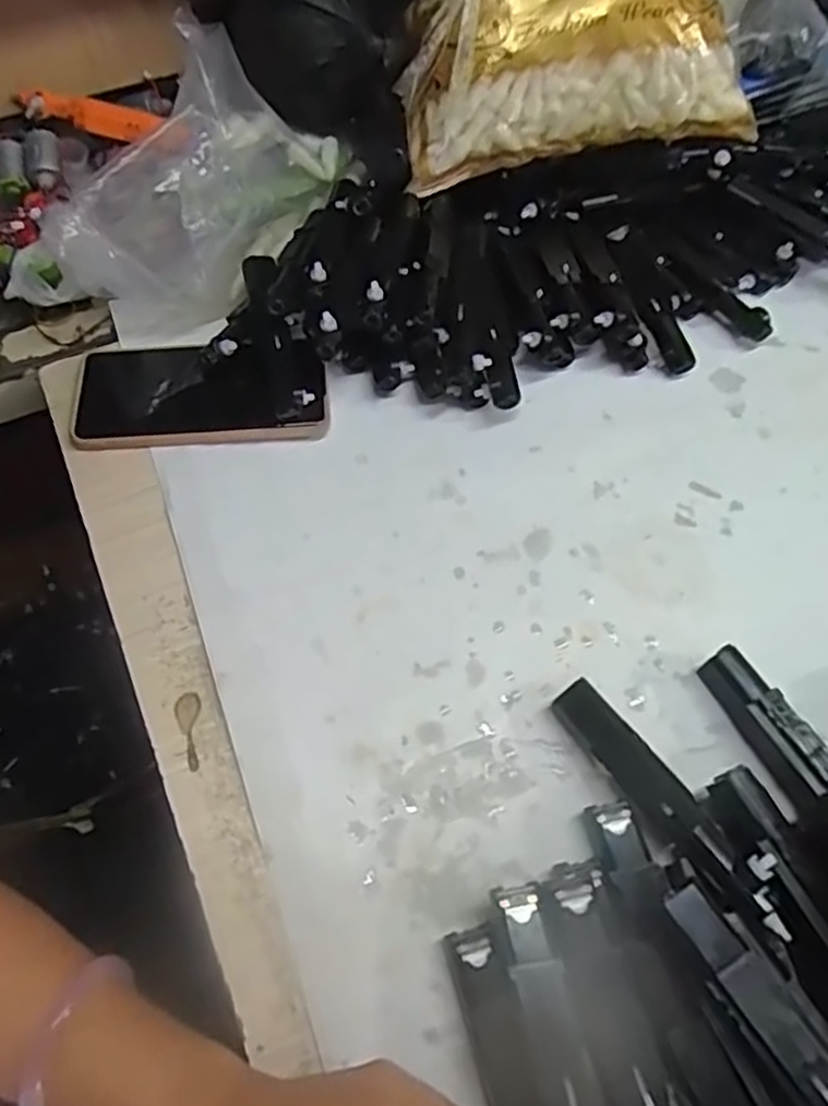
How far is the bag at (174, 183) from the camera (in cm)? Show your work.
Edges: (232, 46), (62, 300)
Physical span: about 21.1 cm
Span in pixels = sqrt((232 - 62)^2 + (300 - 46)^2) = 306 px
Focal length: about 730 px
Distance from the camera = focal length * physical span / span in pixels = 730 * 21.1 / 306 = 50.3 cm
